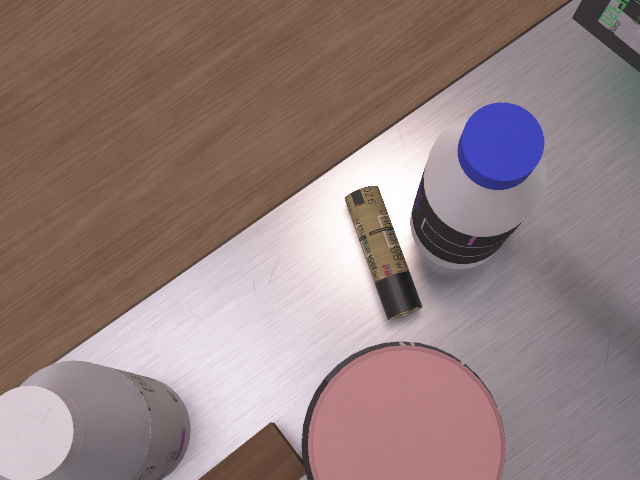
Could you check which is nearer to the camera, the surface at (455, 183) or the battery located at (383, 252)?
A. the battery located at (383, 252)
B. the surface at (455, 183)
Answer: B
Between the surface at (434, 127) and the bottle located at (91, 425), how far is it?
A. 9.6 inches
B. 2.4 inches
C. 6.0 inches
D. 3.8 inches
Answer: A
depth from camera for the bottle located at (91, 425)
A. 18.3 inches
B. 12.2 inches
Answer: B
